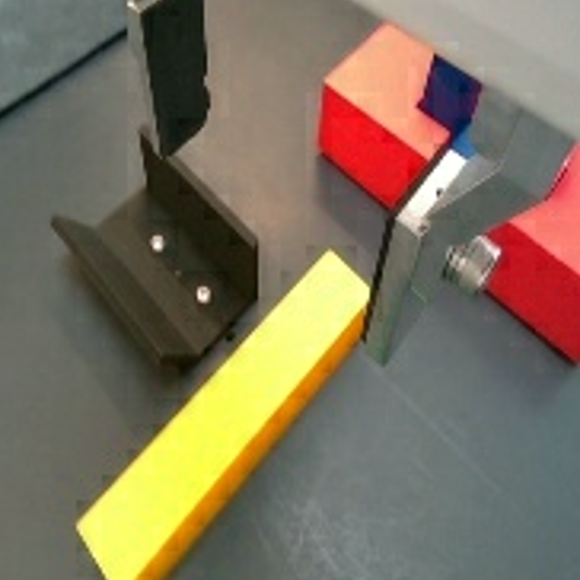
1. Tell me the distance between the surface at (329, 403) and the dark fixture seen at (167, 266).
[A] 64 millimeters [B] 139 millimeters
B
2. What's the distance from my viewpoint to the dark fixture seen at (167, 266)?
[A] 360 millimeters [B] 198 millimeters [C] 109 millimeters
A
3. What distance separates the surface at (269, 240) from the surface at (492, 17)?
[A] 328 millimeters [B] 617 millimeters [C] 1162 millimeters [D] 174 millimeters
A
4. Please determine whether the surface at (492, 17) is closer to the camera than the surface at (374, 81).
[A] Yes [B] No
A
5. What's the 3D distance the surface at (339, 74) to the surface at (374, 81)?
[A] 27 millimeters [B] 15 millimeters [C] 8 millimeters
A
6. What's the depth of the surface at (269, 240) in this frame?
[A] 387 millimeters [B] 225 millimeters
A
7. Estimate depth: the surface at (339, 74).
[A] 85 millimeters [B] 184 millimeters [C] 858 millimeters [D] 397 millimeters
D
